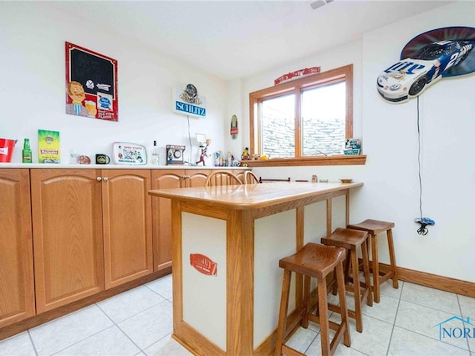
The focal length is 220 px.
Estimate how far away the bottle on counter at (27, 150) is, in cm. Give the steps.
Opposite edges: (27, 138), (27, 163)
Real span ≈ 20.2 cm
Apparent span = 163 - 138 = 25 px
Depth = focal length · real span / apparent span = 220 · 20.2 / 25 = 177.8 cm
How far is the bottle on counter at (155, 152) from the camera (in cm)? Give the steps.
Opposite edges: (154, 140), (154, 165)
Real span ≈ 31.2 cm
Apparent span = 165 - 140 = 25 px
Depth = focal length · real span / apparent span = 220 · 31.2 / 25 = 274.6 cm
